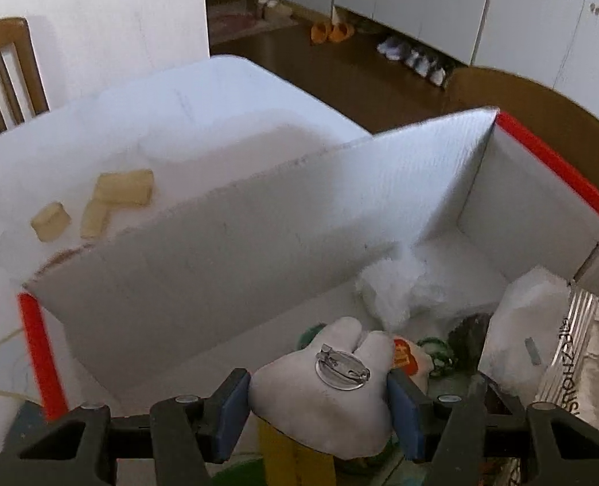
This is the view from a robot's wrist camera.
**Give an estimate of the distance between the point at (x=167, y=458) and the point at (x=309, y=104). In cm, please. Round it. Reply in plain English.**
Roughly 41 cm.

**Give an estimate of the distance between the point at (x=124, y=379) and the point at (x=389, y=231). In cm, please. Round it. Reply in plain English.**
Roughly 18 cm.

**Give an estimate of the distance between the point at (x=536, y=22) and the point at (x=461, y=273). In cm, please. Round it. Reply in plain English.**
Roughly 167 cm.

**What's the camera depth reading for the point at (x=309, y=104) (cm)? Round it. Reply in plain English.**
It's 43 cm away.

**I'd like the distance from the camera to the point at (x=474, y=97). In cm, please. Round it. Reply in plain English.**
Somewhere near 50 cm.

**please estimate depth for the point at (x=461, y=273)
In cm, please. Round it. Reply in plain English.**
The point at (x=461, y=273) sits about 29 cm away.

